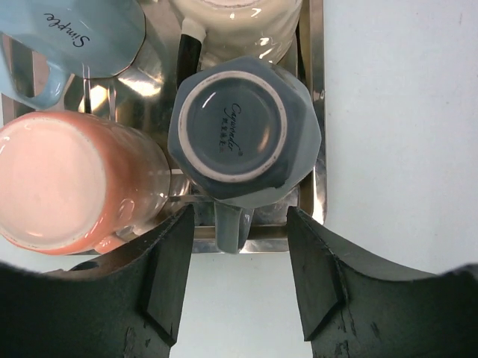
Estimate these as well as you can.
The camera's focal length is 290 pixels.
**How is the handle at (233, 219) positioned relative to the gripper's fingertips? Answer with x, y, z in cm, where the camera axes are x right, y down, z forward.**
-0.4, 0.5, 1.7

